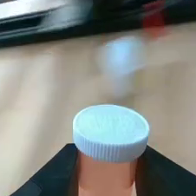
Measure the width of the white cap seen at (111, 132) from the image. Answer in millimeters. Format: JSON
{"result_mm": 25}
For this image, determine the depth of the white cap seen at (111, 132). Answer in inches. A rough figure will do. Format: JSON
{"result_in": 4}
